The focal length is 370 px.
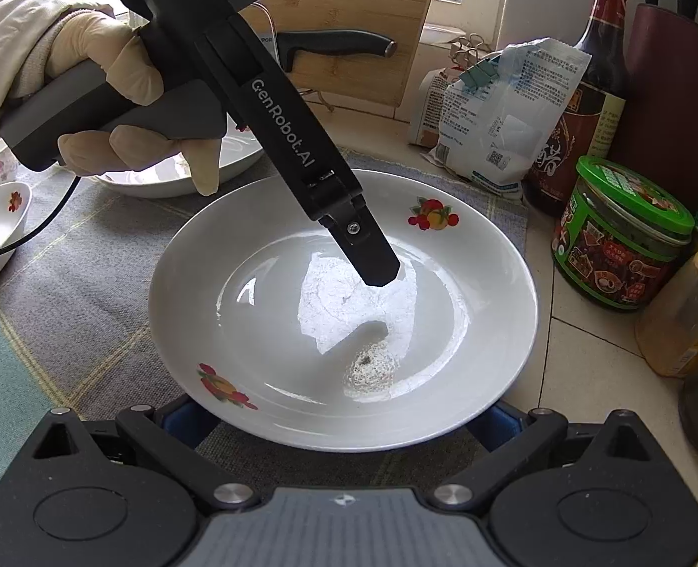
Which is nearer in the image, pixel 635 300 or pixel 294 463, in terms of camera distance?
pixel 294 463

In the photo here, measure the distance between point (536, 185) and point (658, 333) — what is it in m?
0.170

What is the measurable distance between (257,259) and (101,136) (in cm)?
10.0

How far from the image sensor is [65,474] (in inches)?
1.86

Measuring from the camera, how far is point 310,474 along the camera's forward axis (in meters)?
0.136

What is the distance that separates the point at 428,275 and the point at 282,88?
11.9 cm

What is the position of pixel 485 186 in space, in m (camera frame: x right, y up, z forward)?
(0.119, 0.085, 0.303)

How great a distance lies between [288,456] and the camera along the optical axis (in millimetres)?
140

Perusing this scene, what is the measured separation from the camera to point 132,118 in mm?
133

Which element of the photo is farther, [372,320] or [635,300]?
[635,300]

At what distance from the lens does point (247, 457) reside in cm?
13.9

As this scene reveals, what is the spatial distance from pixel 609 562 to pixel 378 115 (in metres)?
0.480

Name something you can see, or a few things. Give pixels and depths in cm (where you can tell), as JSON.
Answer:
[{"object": "larger white dish", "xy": [166, 175]}, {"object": "plate", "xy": [236, 306], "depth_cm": 16.7}]

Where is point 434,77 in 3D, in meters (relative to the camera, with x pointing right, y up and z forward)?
(0.087, 0.210, 0.330)

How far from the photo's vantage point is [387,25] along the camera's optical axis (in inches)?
11.65

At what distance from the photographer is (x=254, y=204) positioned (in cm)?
18.9

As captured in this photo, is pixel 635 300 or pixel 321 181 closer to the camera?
pixel 321 181

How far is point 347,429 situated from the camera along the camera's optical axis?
12.2 centimetres
